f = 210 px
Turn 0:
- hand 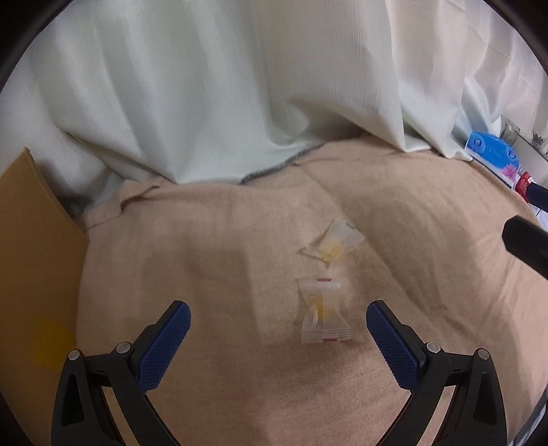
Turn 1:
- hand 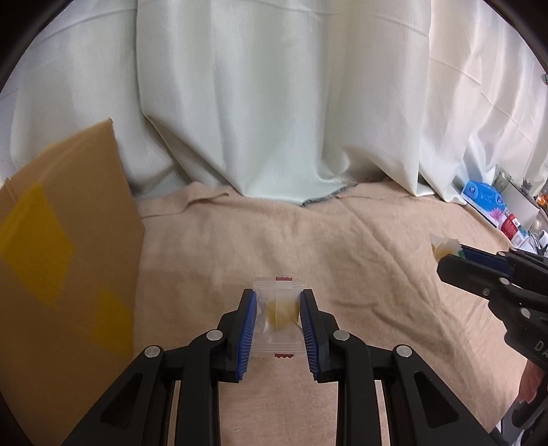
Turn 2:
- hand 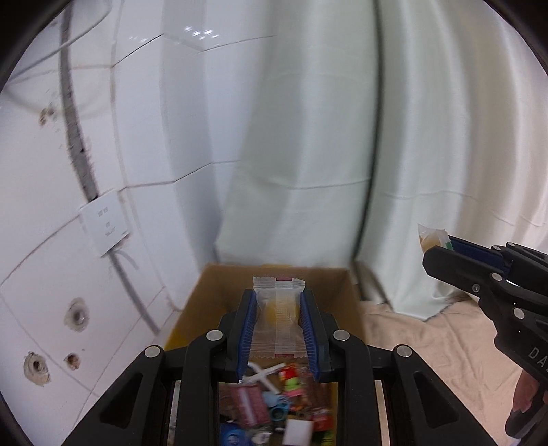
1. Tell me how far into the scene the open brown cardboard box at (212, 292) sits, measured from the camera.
Approx. 14.3 in
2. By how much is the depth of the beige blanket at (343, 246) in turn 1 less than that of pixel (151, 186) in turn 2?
1.7 in
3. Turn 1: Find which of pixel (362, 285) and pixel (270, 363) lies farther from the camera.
Pixel (362, 285)
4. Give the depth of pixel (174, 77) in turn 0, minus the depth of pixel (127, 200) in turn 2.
-6.3 in
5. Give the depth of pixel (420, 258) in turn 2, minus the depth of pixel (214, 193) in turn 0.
6.2 in
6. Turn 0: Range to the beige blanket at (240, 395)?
Approx. 4.4 in
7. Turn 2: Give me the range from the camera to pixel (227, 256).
Approx. 14.1 in
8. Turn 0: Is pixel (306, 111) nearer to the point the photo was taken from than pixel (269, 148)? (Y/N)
Y
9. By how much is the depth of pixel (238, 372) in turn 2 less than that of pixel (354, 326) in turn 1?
4.7 in
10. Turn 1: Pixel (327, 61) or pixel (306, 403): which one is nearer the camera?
Pixel (306, 403)
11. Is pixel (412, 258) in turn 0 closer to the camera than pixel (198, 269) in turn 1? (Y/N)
Y
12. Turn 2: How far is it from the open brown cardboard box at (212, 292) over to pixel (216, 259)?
Approx. 3.1 in
